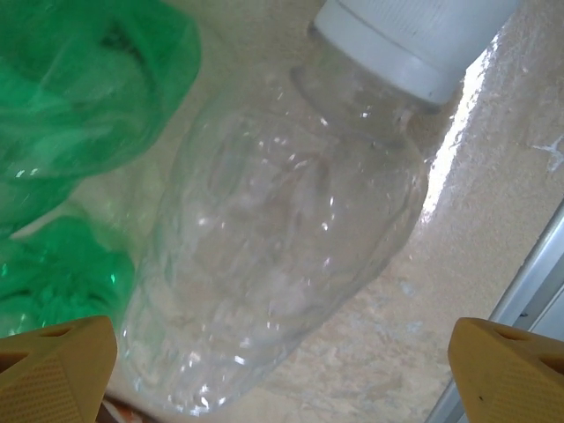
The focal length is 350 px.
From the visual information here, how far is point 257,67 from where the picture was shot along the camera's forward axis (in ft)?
0.35

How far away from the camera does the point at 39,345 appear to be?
0.07 m

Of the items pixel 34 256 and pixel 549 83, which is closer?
pixel 549 83

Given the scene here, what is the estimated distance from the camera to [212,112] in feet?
0.38

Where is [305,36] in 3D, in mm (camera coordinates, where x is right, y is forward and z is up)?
(7, 100, 50)

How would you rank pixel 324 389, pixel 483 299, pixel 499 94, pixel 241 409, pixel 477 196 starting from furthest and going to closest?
1. pixel 241 409
2. pixel 324 389
3. pixel 483 299
4. pixel 477 196
5. pixel 499 94

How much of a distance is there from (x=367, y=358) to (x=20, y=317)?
0.17 m

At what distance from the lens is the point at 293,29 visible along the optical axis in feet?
0.33

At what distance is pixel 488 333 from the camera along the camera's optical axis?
0.08 m

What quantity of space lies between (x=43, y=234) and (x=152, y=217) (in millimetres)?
41

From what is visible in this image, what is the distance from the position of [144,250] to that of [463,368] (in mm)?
135

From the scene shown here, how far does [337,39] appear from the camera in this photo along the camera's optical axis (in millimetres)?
62

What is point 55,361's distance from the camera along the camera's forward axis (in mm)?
72

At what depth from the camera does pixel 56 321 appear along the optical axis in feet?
0.42

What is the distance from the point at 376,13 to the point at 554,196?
10.7cm

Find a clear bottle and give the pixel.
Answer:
[282,238]

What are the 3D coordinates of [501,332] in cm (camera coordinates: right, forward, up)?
(5.2, 8.1, -2.9)

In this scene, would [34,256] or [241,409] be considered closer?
[34,256]
